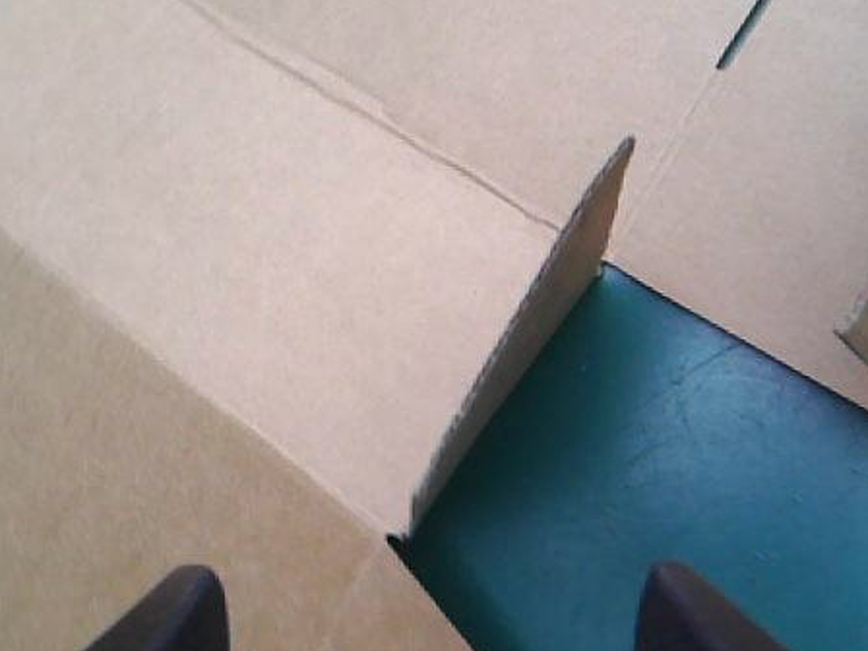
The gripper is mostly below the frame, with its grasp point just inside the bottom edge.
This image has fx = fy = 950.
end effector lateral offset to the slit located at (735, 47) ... right: 88 mm
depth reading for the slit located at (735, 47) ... 270 mm
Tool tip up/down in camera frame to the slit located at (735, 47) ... up
